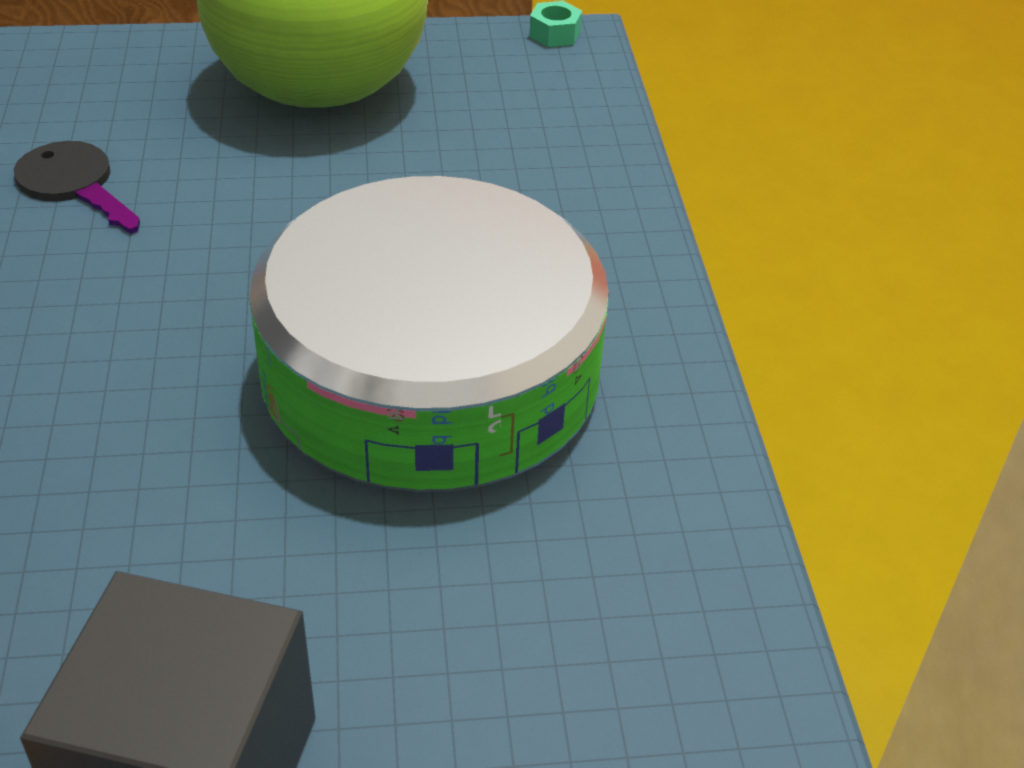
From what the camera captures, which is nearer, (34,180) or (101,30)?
(34,180)

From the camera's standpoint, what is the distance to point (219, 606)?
24.3cm

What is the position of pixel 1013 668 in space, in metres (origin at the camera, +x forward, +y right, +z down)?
(0.700, 0.261, 0.148)

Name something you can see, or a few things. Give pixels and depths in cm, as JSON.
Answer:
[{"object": "key", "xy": [72, 179], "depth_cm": 39.3}]

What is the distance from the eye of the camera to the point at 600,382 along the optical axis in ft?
1.123

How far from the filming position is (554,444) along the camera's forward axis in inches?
12.42

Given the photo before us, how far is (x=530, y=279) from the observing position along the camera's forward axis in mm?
316

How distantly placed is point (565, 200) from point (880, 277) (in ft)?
4.341

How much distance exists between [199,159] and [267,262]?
4.16 inches

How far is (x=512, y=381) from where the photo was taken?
29.4 centimetres

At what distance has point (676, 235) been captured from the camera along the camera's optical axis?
15.29 inches

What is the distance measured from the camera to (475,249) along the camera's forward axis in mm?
324

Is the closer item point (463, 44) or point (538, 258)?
point (538, 258)

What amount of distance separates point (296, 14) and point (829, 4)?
6.307ft

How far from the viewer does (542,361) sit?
297 millimetres

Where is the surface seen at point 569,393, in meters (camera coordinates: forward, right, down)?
(0.308, 0.013, 0.002)

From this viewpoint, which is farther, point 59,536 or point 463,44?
point 463,44

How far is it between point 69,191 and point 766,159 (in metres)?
1.532
